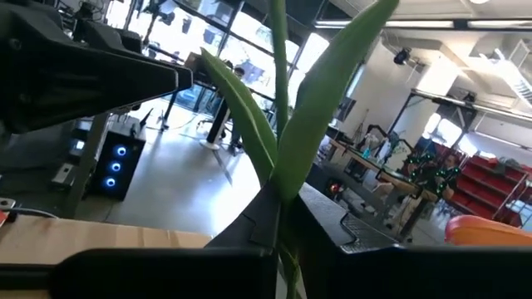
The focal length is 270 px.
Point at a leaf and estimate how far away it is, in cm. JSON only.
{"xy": [250, 120], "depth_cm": 11.1}
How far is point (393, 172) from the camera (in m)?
3.007
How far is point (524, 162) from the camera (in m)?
4.655
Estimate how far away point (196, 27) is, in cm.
376.6
